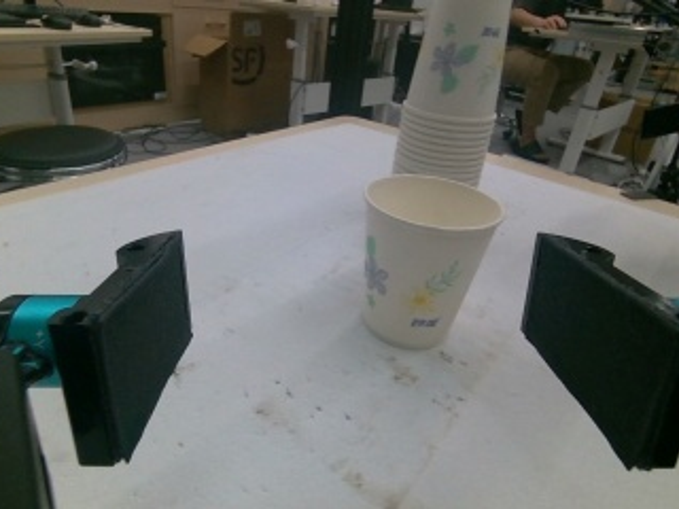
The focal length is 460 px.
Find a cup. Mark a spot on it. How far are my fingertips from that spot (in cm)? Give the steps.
Where the fingertips would meet: at (355, 285), depth ≈ 11.4 cm
Cup: at (433, 268), depth ≈ 22.8 cm
Ahead = object depth - fingertip depth = 22.8 - 11.4 = 11.4 cm
Right of the fingertips ≈ 4.9 cm
Down from the fingertips ≈ -0.1 cm
Total distance = sqrt(ahead^2 + right^2 + down^2) = sqrt(11.4^2 + 4.9^2 + (-0.1)^2) = 12.4 cm
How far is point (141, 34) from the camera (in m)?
1.495
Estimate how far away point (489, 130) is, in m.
0.347
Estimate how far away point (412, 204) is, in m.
0.273
